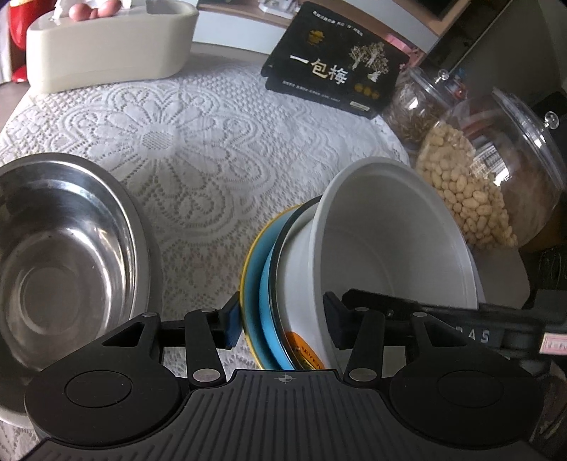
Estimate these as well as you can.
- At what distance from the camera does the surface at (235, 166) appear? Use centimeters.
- 27.5 centimeters
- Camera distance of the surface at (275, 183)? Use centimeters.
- 28.7 centimeters
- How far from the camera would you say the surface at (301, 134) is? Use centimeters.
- 35.4 centimeters
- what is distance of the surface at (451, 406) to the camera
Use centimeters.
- 4.2 centimeters
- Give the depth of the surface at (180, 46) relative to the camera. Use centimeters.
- 26.6 centimeters
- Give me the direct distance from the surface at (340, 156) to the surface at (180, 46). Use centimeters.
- 27.5 centimeters
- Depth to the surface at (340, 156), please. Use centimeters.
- 36.3 centimeters
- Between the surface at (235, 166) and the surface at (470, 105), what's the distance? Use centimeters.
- 38.3 centimeters
